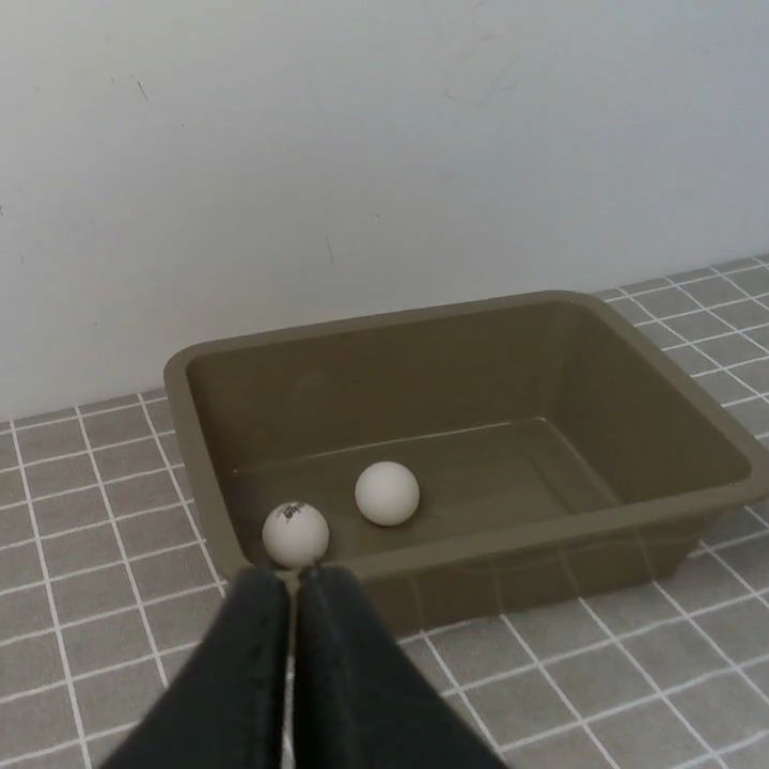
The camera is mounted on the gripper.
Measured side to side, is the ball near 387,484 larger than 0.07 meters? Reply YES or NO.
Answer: NO.
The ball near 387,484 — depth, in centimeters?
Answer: 60.5
